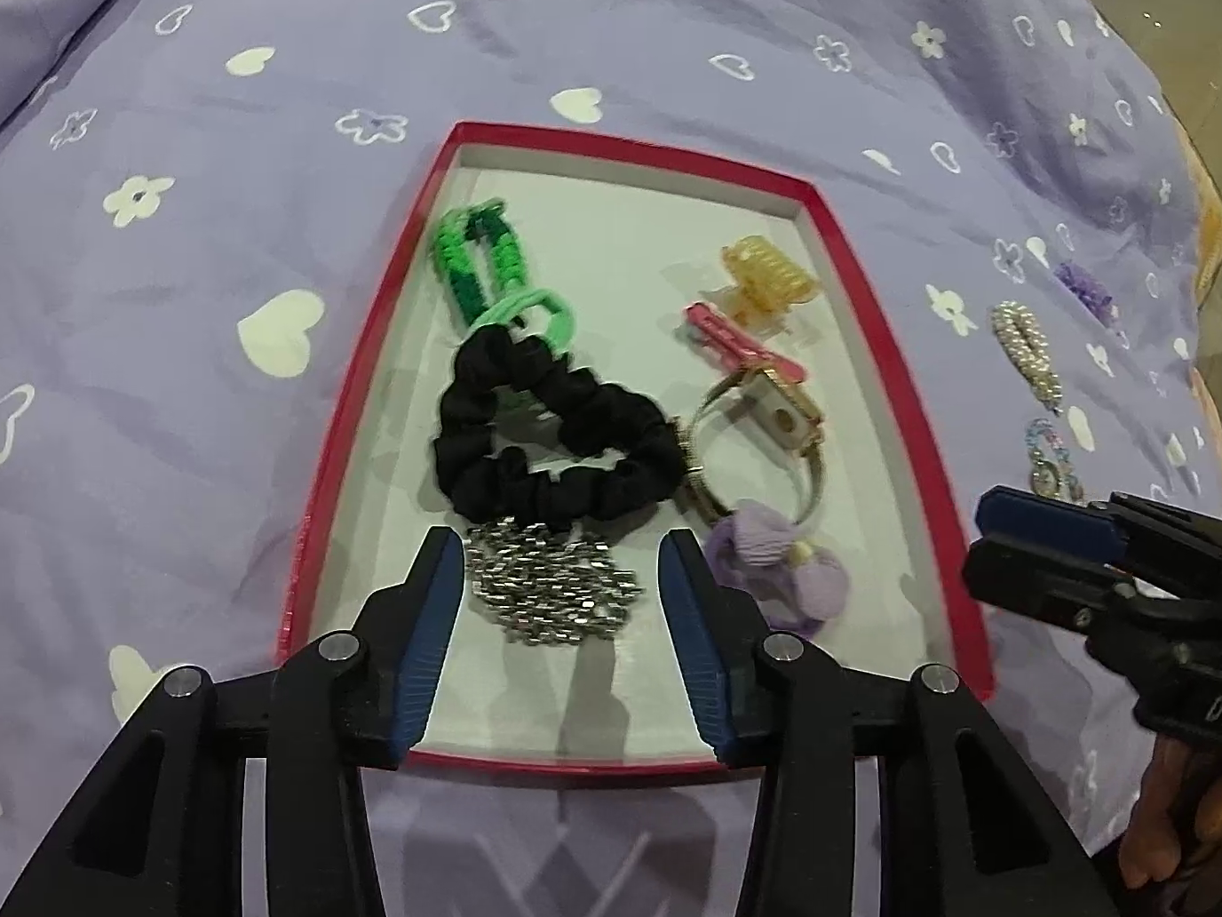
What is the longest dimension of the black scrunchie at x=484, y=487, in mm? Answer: 79 millimeters
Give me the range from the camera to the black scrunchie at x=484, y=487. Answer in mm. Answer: 159 millimeters
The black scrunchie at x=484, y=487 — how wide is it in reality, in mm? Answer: 50 millimeters
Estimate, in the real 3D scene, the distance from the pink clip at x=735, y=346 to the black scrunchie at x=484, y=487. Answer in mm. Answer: 119 millimeters
